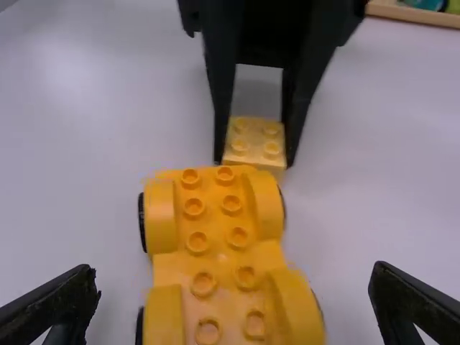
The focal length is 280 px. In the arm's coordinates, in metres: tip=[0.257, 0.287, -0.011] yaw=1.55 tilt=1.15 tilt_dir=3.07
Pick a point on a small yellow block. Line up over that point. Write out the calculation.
Small yellow block: at (254, 144)
Going straight down, the gripper lands at: (230, 287)
Error right in the picture ≈ 0.012 m
Error up in the picture ≈ 0.075 m
Picture right, in the arm's axes = (cos(yaw), sin(yaw)) = (cos(1.55), sin(1.55)) = (0.021, 1.000)
Picture up, in the arm's axes = (-sin(yaw), cos(yaw)) = (-1.000, 0.021)
Move = error right × picture right + error up × picture up = 0.012 × (0.021, 1.000) + 0.075 × (-1.000, 0.021) = (-0.075, 0.014) m
Goal = tip + move = (0.257, 0.287) + (-0.075, 0.014) = (0.182, 0.301) m
Distance to move = √((-0.075)² + 0.014²) = 0.076 m
Lined up before the move (within 0.02 m)? 0.076 ≥ 0.02, so no
